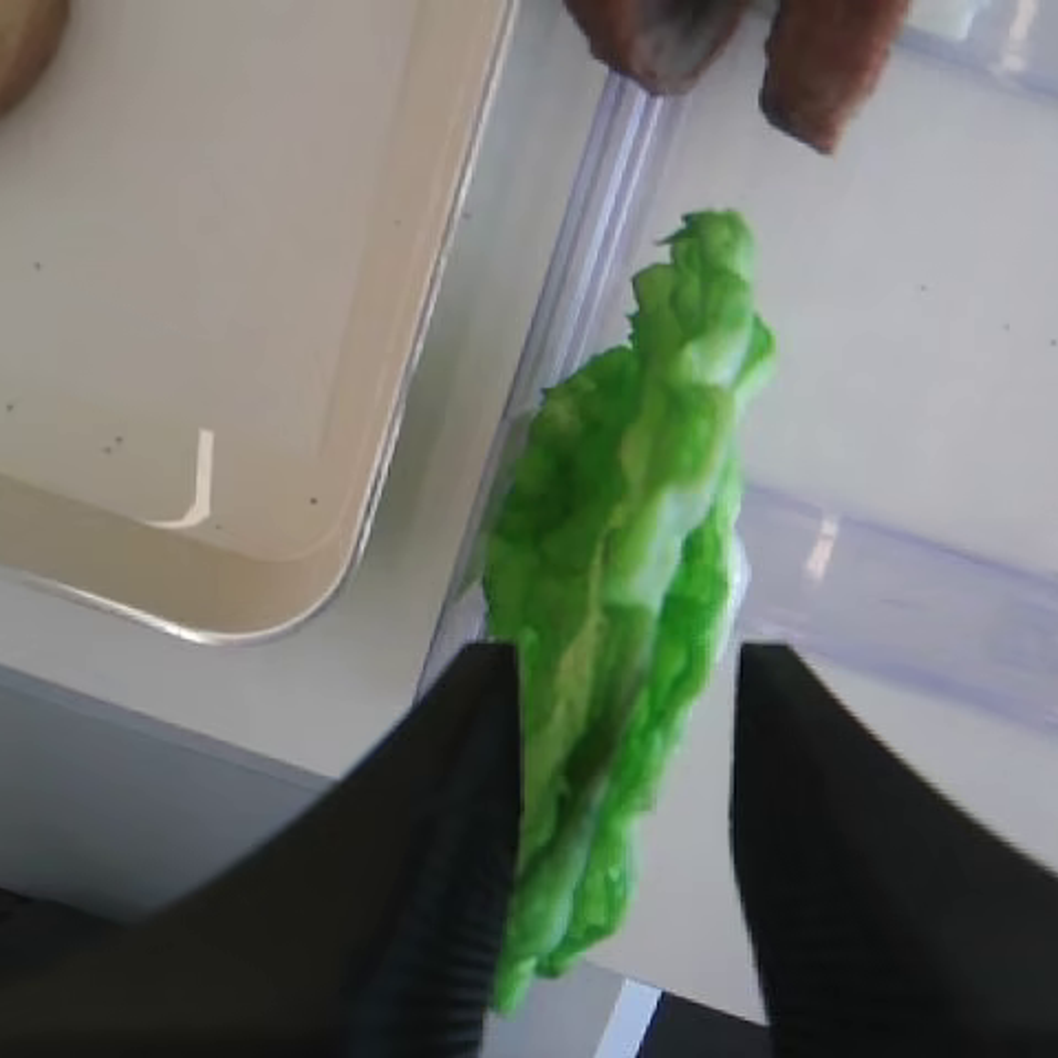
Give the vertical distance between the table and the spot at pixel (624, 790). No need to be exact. 11 centimetres
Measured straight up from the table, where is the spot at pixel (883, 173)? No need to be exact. 0 centimetres
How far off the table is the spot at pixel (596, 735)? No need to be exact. 11 centimetres
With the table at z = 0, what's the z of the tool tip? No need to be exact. 12 centimetres
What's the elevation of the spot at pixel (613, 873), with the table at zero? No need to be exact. 11 centimetres
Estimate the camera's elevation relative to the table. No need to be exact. 23 centimetres
